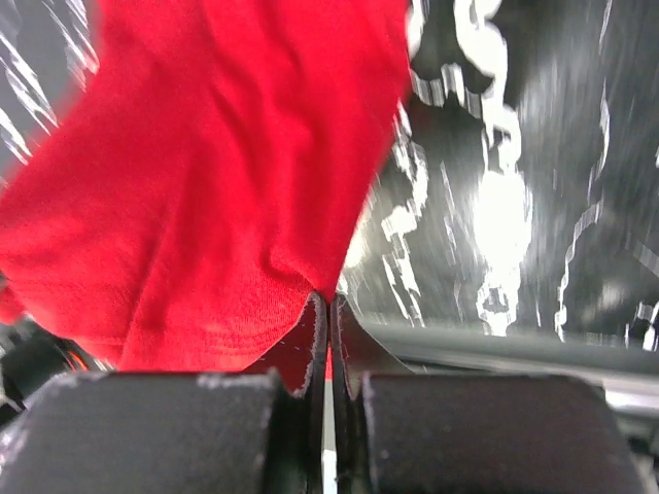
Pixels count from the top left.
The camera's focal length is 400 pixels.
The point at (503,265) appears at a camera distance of 25.0 cm.
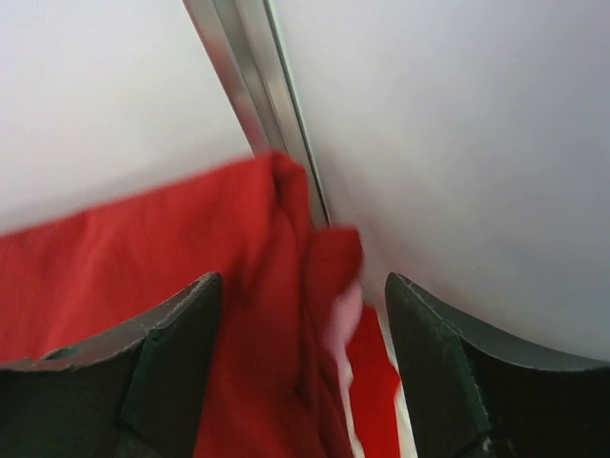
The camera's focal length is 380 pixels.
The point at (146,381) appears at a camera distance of 8.1 cm.
